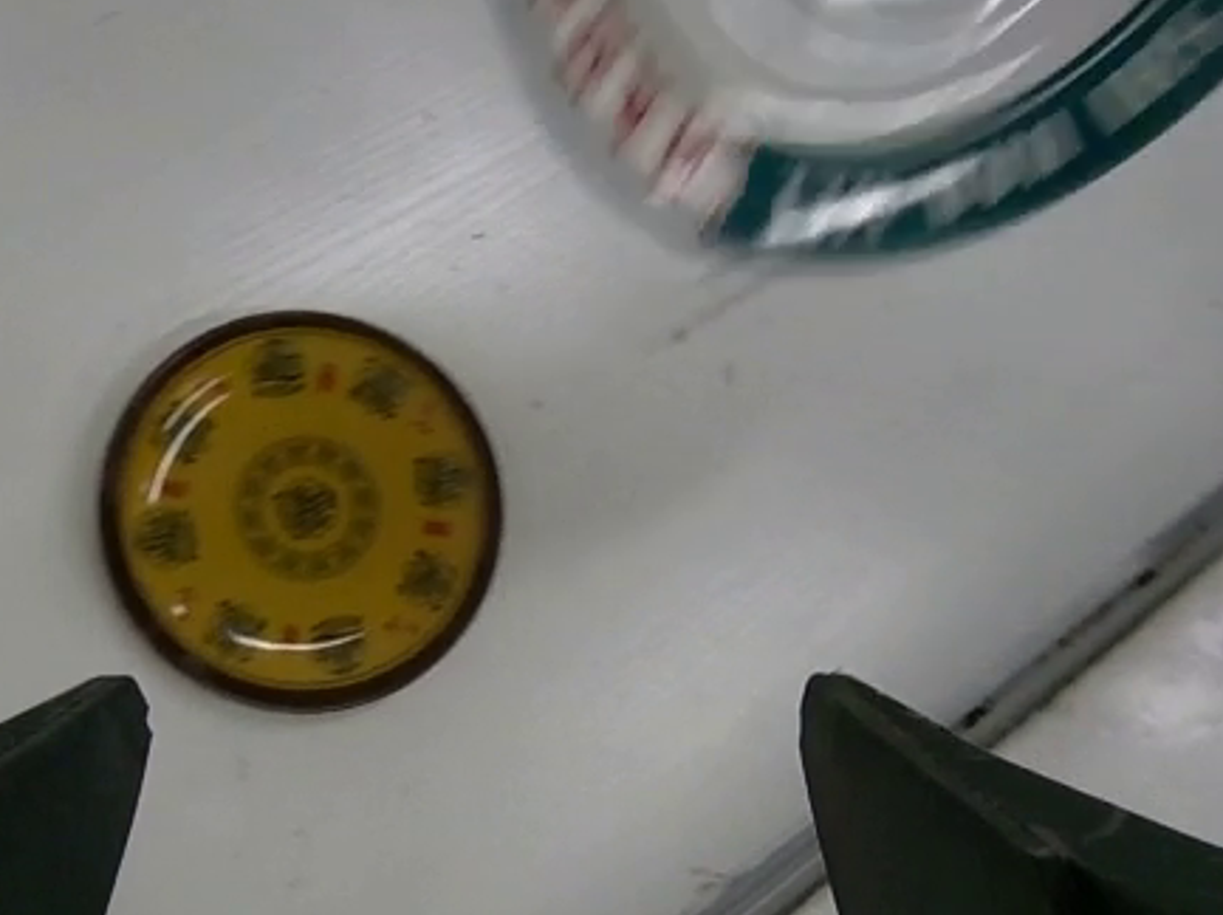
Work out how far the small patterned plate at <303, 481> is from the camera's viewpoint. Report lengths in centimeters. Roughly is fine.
The small patterned plate at <303, 481> lies at roughly 42 cm from the camera.
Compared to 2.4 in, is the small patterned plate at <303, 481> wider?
Yes
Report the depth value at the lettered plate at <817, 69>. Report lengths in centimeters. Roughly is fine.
The lettered plate at <817, 69> lies at roughly 23 cm from the camera.
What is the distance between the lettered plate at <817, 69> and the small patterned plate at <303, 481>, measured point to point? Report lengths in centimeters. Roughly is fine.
In the real scene, the lettered plate at <817, 69> and the small patterned plate at <303, 481> are separated by 25 cm, point to point.
